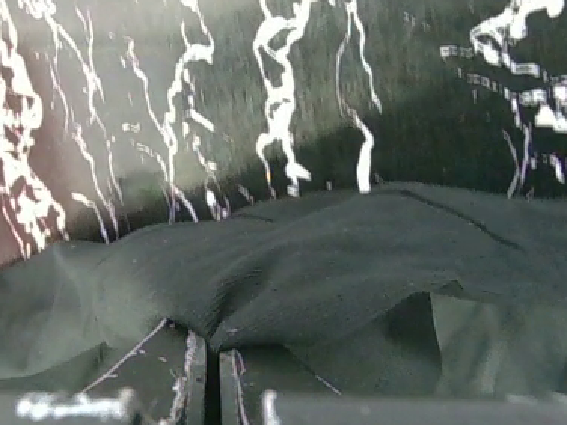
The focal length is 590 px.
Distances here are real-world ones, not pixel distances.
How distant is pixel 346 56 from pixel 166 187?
0.436ft

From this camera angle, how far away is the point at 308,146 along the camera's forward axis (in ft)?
0.98

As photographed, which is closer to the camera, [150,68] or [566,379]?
[566,379]

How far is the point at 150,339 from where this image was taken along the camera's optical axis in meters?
0.10

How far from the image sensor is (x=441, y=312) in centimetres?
24.6

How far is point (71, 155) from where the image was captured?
378 mm

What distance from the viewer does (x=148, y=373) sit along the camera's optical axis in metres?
0.09

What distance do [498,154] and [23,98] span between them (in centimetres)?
30.0

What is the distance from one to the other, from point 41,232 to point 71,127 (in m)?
0.09

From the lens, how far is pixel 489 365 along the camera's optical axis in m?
0.25

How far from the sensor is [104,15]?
0.34 meters

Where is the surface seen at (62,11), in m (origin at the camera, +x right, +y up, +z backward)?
(-0.136, 0.125, -0.351)

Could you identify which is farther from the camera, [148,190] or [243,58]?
[148,190]

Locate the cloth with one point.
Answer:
(335,267)

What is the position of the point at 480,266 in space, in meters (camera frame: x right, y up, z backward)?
(0.072, -0.020, -0.226)

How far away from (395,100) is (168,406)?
8.91 inches

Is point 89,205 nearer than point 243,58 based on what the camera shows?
No

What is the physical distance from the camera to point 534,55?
0.805 ft
